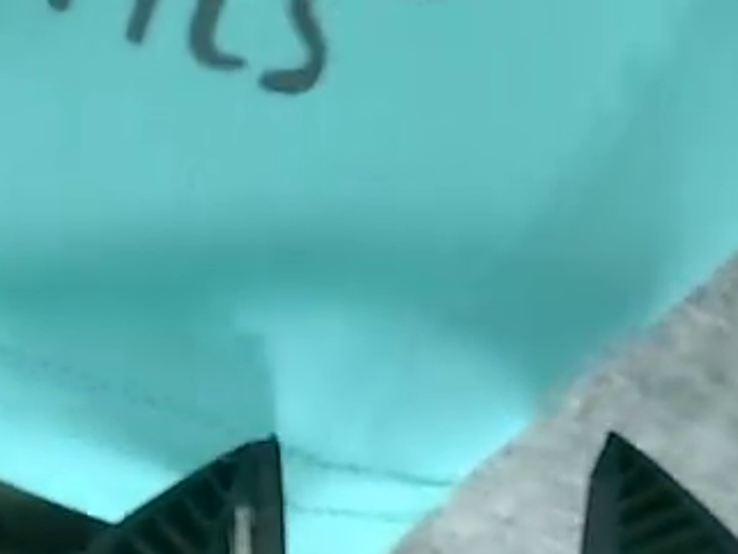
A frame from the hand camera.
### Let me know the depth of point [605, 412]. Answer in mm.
144 mm.

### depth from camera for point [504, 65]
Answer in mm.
127 mm.

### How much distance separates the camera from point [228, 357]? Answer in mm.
129 mm.

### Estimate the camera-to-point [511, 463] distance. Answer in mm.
147 mm.

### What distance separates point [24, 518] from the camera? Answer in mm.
143 mm.

